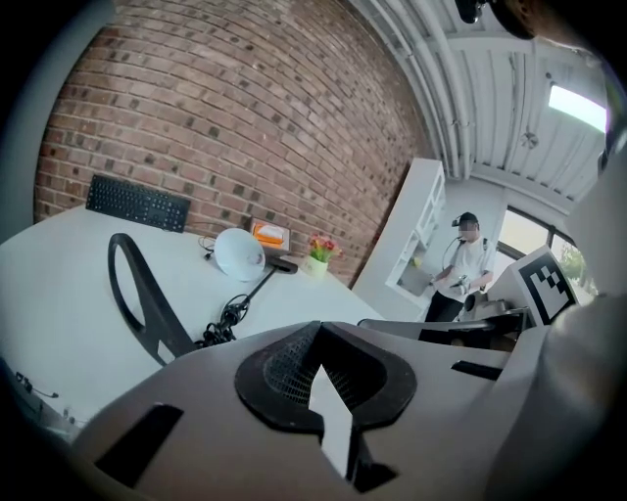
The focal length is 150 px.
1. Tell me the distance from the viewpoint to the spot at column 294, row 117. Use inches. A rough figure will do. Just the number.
21
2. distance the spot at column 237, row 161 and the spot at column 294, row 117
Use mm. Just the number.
321
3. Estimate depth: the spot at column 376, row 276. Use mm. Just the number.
1154
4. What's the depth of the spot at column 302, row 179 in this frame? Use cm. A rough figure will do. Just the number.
68
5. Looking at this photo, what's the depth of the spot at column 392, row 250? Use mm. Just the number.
1103
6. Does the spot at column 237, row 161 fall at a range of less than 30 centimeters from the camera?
no
